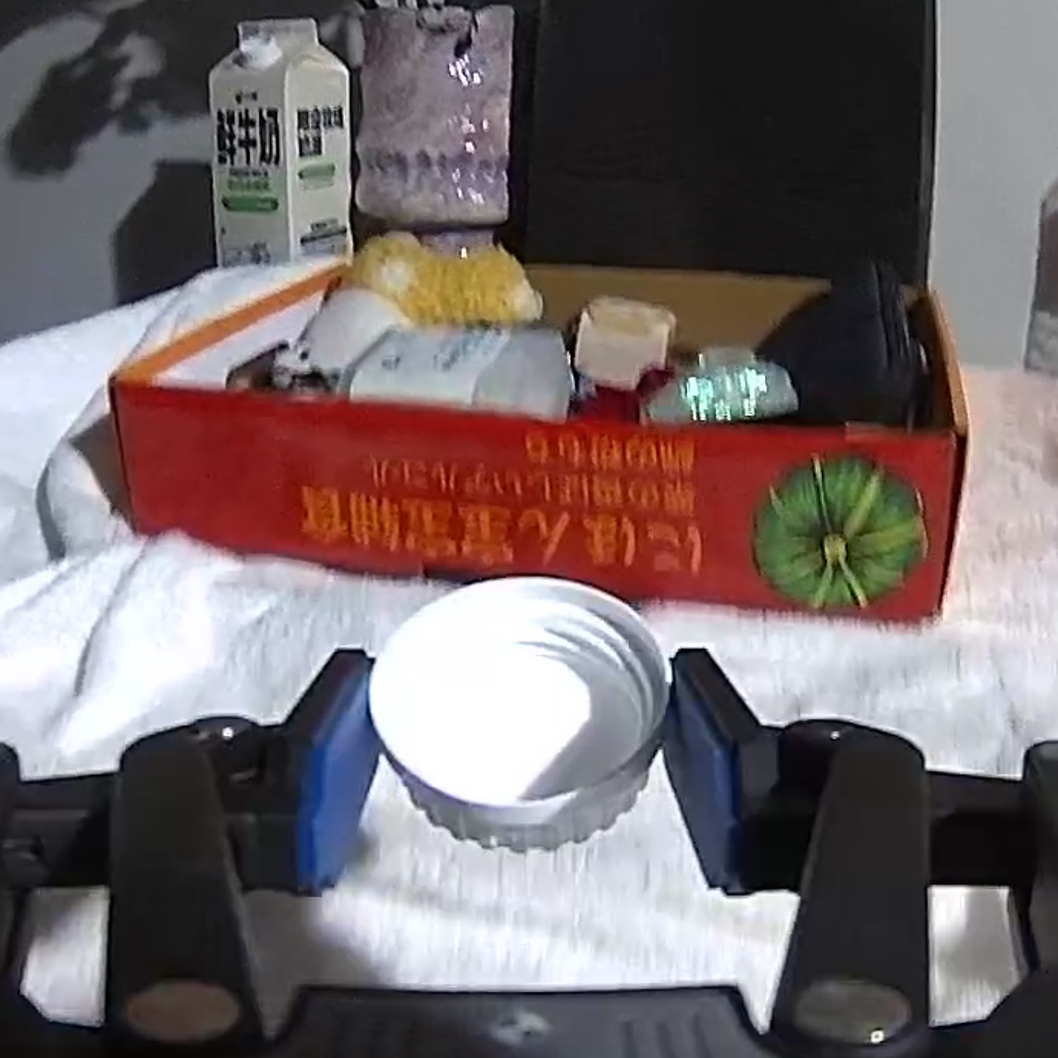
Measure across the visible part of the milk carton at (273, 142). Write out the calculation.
True size ~ 9.4 cm
Edges: (214, 144), (352, 141)
Size in the image = sqrt((352 - 214)**2 + (144 - 141)**2) = 138 px
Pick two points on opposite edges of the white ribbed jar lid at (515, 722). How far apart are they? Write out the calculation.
True size ~ 3.3 cm
Edges: (502, 846), (532, 578)
Size in the image = sqrt((532 - 502)**2 + (846 - 578)**2) = 270 px
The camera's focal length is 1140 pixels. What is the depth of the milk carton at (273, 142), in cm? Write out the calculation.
Distance from the camera = focal length * true size / size in the image = 1140 * 9.4 / 138 = 77.7 cm
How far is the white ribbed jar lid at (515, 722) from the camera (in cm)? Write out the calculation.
Distance from the camera = focal length * true size / size in the image = 1140 * 3.3 / 270 = 13.9 cm
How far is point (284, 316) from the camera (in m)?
0.558
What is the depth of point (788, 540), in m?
0.365
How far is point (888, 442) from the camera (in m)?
0.345
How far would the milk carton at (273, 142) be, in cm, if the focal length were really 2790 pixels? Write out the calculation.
Distance from the camera = focal length * true size / size in the image = 2790 * 9.4 / 138 = 190.0 cm
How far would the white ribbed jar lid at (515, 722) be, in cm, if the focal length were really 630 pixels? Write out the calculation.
Distance from the camera = focal length * true size / size in the image = 630 * 3.3 / 270 = 7.7 cm
